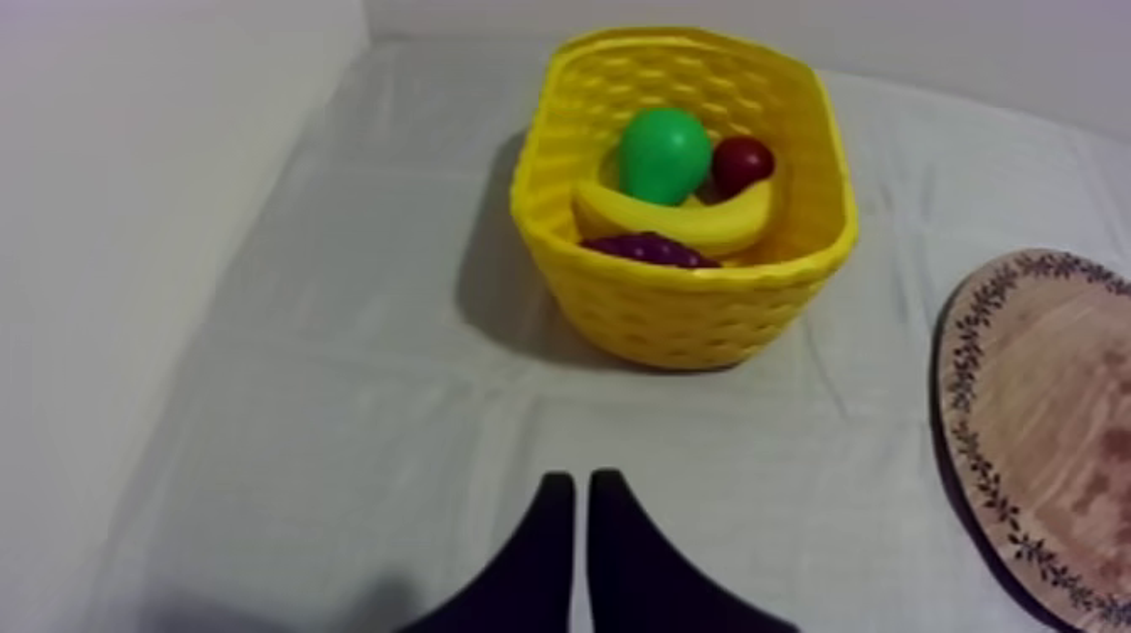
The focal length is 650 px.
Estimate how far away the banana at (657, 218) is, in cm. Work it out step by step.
True span ≈ 13.2 cm
Opposite edges: (581, 220), (773, 216)
Span in pixels = sqrt((773 - 581)^2 + (220 - 216)^2) = 192 px
Depth = focal length * true span / span in pixels = 650 * 13.2 / 192 = 44.7 cm
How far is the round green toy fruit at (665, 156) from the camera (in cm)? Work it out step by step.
True span ≈ 6.5 cm
Opposite edges: (620, 156), (711, 156)
Span in pixels = 711 - 620 = 91 px
Depth = focal length * true span / span in pixels = 650 * 6.5 / 91 = 46.4 cm
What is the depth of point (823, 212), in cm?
35.8
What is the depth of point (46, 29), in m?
0.250
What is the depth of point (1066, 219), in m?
0.457
